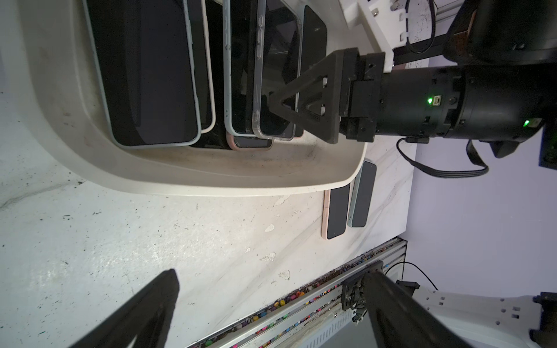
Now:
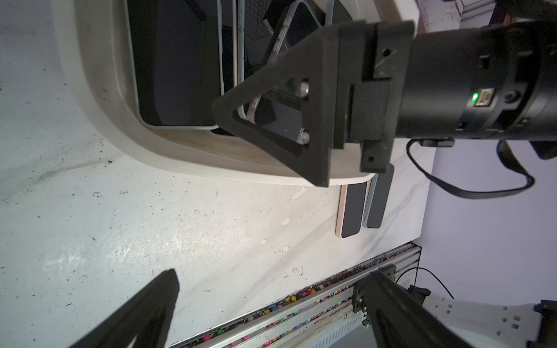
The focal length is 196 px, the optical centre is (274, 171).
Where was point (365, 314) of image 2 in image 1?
[354, 311]
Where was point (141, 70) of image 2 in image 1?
[108, 88]
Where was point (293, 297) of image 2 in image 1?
[282, 300]
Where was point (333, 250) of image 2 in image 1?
[320, 252]
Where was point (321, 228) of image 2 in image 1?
[307, 231]
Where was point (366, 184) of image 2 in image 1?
[350, 185]
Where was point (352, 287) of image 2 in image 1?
[340, 286]
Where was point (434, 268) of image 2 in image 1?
[420, 261]
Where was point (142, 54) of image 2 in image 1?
[108, 73]
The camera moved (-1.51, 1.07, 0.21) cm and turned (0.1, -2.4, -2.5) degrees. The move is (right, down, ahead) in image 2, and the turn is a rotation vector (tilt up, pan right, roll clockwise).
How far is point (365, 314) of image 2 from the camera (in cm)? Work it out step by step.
Same point in image 1: (354, 311)
Lens distortion: small, but non-square pixels can throw off triangulation
Depth: about 50.4 cm
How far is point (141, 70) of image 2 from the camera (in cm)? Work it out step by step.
Same point in image 1: (108, 88)
Lens distortion: small
With the camera's turn undone = (108, 88) rotated by (-0.1, 2.4, 2.5) degrees = (125, 84)
Shift in x = 125 - 141 = -16 px
Pixels from centre = 125 - 274 = -149 px
Depth = (focal length * move right - pixels from centre * move ahead) / shift = (196 * (-1.51) - (-149) * 0.21) / (-16) = (-295.96 - (-31.29)) / (-16) = -264.67 / (-16) = 16.5 cm
